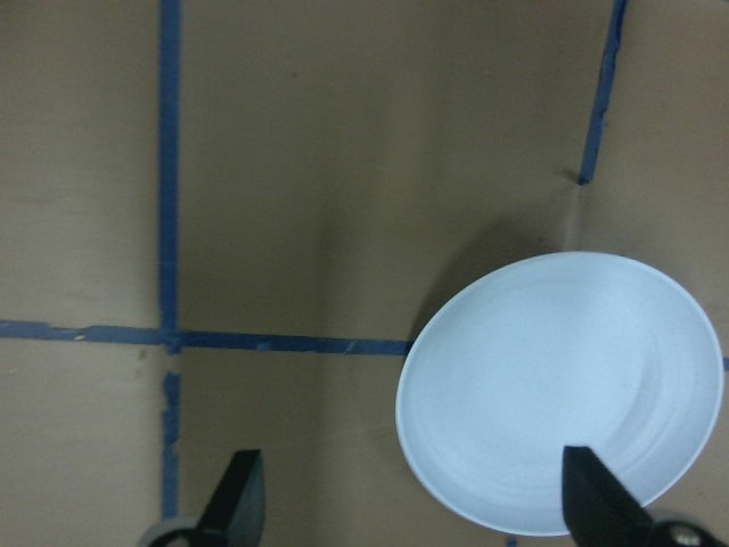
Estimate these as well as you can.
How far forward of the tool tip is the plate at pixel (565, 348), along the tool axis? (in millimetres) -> 195 millimetres
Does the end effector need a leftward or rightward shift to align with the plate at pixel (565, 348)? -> right
